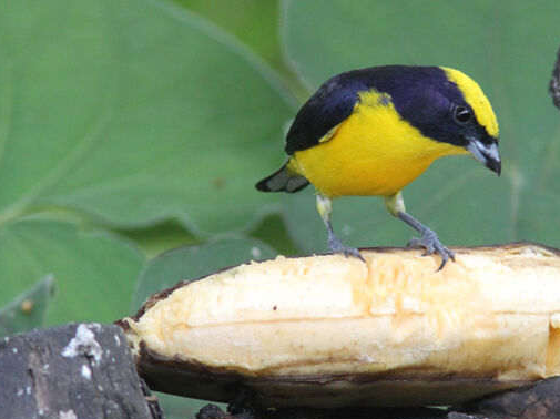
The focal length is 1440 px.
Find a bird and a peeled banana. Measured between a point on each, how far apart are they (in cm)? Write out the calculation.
Bird: at (385, 139), depth ~ 52.7 cm
Peeled banana: at (407, 327), depth ~ 42.8 cm
Offset across the image ~ 6.8 cm
Depth offset = 52.7 - 42.8 = 9.9 cm
Distance = sqrt(offset across the image**2 + depth offset**2) = sqrt(6.8**2 + 9.9**2) = 12.0 cm
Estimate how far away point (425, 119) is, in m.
0.523
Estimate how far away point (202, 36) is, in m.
0.729
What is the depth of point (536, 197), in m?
0.677
